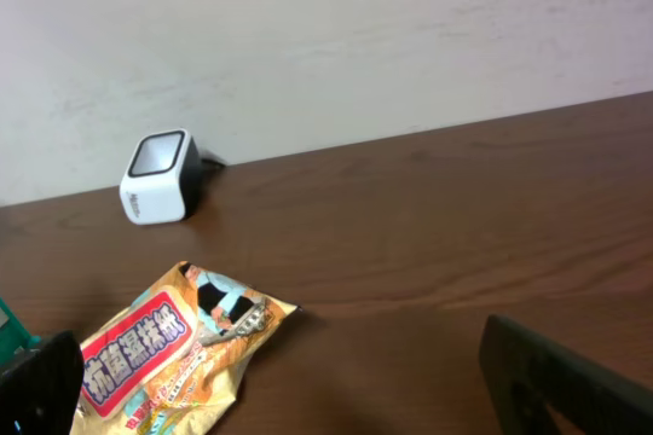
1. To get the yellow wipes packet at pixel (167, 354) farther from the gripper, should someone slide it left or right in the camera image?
left
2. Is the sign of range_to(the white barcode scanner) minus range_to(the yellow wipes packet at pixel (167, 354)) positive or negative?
positive
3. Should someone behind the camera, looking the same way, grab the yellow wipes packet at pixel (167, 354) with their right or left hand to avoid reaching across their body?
left
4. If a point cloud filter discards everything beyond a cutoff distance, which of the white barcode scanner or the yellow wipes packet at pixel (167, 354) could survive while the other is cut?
the yellow wipes packet
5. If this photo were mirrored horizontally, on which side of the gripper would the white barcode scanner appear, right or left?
right
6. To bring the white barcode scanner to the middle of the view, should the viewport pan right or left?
left
